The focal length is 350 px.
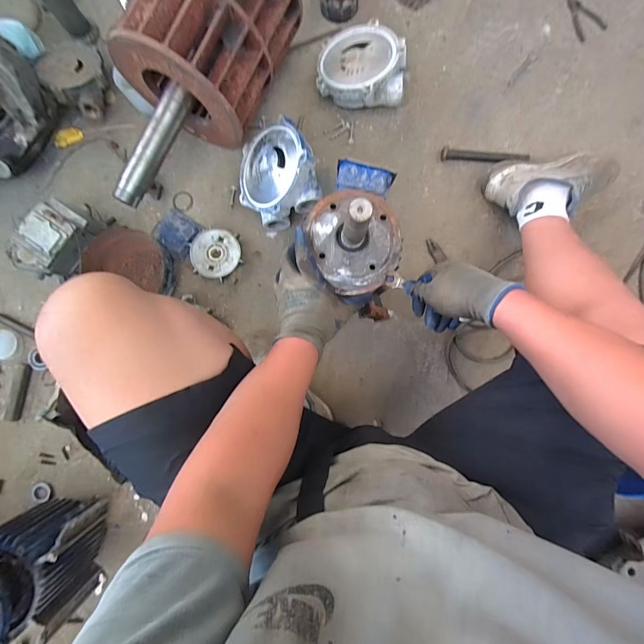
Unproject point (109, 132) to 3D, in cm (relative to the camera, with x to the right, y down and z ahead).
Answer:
(-55.6, -49.8, 91.1)

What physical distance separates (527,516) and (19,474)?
3.750 ft

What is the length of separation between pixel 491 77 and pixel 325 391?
36.51 inches

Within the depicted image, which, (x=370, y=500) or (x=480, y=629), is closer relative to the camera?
(x=480, y=629)

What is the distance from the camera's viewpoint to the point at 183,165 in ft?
2.98

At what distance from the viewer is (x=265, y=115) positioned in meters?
0.90

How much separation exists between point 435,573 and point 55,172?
116.7 cm

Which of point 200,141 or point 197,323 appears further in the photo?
point 200,141

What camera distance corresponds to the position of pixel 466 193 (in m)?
0.90

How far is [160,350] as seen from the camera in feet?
1.22

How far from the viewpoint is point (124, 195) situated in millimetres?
721

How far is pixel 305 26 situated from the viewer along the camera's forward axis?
0.92m

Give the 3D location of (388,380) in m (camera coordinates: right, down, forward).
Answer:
(0.165, 0.146, 0.869)

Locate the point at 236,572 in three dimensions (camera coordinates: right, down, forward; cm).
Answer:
(-6.2, 18.1, 25.2)

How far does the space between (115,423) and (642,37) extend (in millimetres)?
1481

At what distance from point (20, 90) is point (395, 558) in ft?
3.50

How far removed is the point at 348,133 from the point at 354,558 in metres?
0.92

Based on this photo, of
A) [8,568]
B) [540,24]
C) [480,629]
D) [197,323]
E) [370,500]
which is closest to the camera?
[480,629]

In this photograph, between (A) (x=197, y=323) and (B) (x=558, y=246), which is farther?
(B) (x=558, y=246)

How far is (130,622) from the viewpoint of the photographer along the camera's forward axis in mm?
204

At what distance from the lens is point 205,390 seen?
392 millimetres

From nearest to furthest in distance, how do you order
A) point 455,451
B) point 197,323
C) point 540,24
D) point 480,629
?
point 480,629 → point 197,323 → point 455,451 → point 540,24

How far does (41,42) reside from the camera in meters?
0.86
